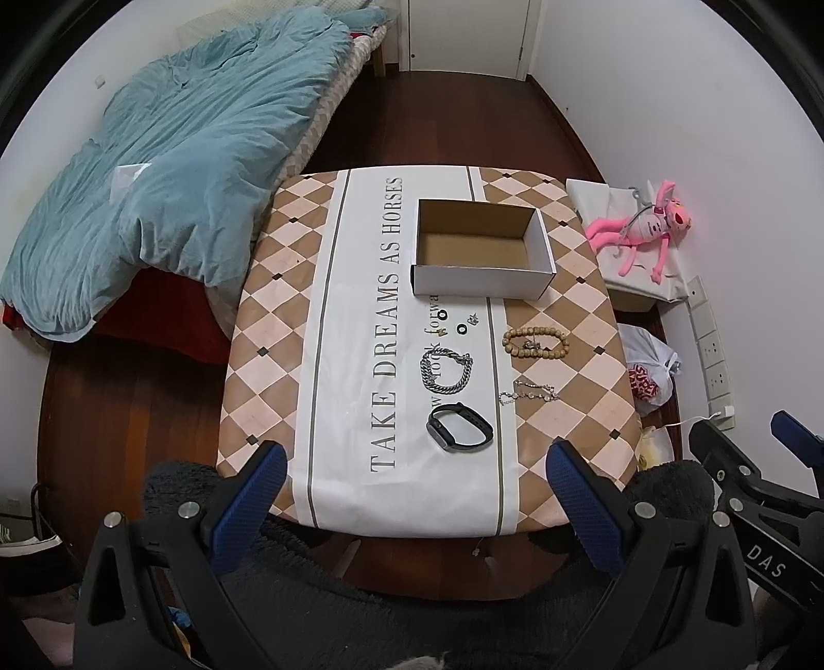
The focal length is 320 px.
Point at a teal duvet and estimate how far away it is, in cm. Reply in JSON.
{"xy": [216, 115], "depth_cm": 49.4}
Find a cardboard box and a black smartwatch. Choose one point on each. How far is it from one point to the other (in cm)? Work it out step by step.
Cardboard box: at (479, 250), depth ≈ 44.9 cm
Black smartwatch: at (439, 431), depth ≈ 33.2 cm
Gap in the image plane ≈ 24.7 cm
Depth gap = 44.9 - 33.2 = 11.7 cm
Straight-line distance = √(gap in the image plane² + depth gap²) = √(24.7² + 11.7²) = 27.3 cm
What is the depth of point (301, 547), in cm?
31.8
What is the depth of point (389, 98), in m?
1.43
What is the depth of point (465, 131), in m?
1.27
